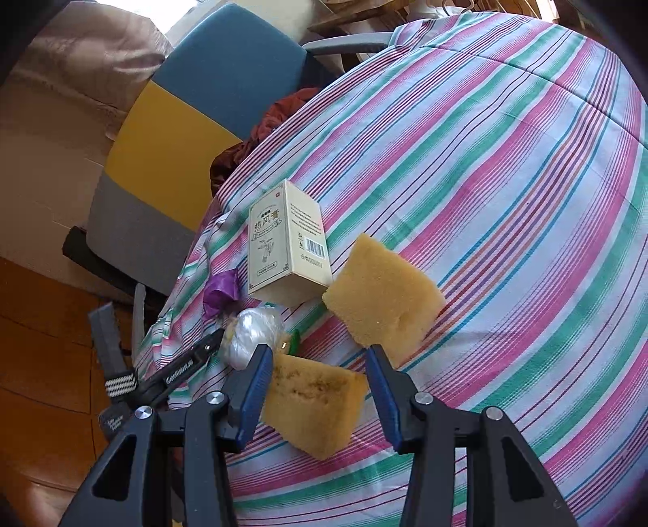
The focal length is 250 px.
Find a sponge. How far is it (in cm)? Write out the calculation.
Position in the image: (388, 304)
Opposite edges: (356, 341), (407, 261)
Apparent span = √((407 − 356)² + (341 − 261)²) = 95 px
Physical span ≈ 5.4 cm
Depth = focal length × physical span / apparent span = 250 × 5.4 / 95 = 14.2 cm
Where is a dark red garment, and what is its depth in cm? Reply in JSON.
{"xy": [286, 107], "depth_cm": 48.8}
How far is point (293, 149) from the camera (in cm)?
30.0
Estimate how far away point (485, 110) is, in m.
0.15
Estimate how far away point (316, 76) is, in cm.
59.5
